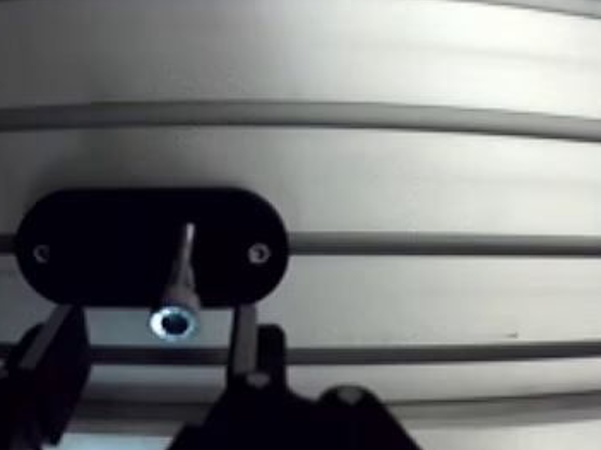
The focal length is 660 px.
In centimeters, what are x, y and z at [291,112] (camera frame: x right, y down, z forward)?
(-0.3, -4.1, 23.9)

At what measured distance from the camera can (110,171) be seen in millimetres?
236

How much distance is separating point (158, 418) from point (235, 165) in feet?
0.371

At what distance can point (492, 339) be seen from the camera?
27.1 cm

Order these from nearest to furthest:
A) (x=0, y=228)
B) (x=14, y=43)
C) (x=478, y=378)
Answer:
(x=14, y=43) → (x=0, y=228) → (x=478, y=378)

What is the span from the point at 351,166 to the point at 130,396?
0.441 feet

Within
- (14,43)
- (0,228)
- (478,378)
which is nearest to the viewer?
(14,43)

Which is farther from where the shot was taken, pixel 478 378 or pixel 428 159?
pixel 478 378

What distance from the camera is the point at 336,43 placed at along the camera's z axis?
0.227 meters

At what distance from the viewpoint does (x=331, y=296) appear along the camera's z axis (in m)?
0.259

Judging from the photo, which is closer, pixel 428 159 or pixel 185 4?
pixel 185 4

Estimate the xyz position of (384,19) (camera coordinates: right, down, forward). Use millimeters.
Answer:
(30, -73, 225)

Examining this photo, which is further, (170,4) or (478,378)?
(478,378)

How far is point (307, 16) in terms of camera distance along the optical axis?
0.731 feet

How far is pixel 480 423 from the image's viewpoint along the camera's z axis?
0.274 m

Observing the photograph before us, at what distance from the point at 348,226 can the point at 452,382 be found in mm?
89

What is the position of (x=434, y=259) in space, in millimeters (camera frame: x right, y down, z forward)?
(53, 13, 257)

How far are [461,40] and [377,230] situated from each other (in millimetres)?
79

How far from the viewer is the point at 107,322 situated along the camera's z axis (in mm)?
255

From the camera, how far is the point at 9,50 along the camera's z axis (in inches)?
8.57

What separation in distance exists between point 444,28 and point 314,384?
0.154 m

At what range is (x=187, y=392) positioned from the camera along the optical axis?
0.270 m

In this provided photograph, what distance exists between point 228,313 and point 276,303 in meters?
0.019
